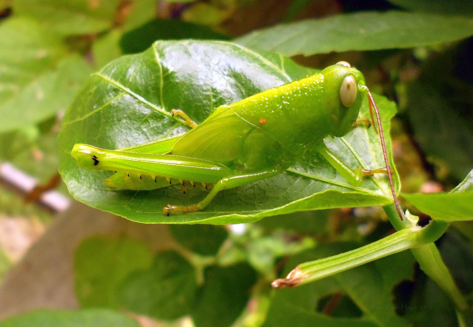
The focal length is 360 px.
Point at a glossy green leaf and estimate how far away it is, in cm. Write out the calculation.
Location: (198, 92)
Opposite edges: (70, 109), (392, 166)
Size in the image = √((392 - 70)² + (166 - 109)²) = 327 px
True size ≈ 6.3 cm
Distance = focal length × true size / size in the image = 360 × 6.3 / 327 = 6.9 cm
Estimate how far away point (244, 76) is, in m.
0.070
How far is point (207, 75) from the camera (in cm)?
6.9
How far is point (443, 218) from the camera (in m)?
0.047
